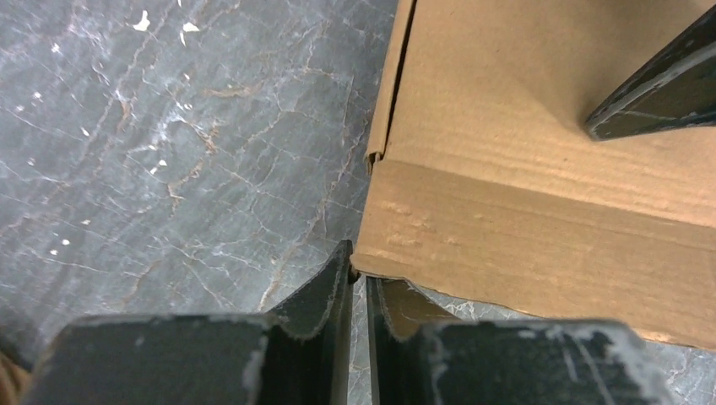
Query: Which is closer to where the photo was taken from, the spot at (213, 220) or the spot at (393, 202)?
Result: the spot at (393, 202)
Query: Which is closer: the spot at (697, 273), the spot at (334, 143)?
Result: the spot at (697, 273)
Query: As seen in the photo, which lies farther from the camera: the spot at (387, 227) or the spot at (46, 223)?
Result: the spot at (46, 223)
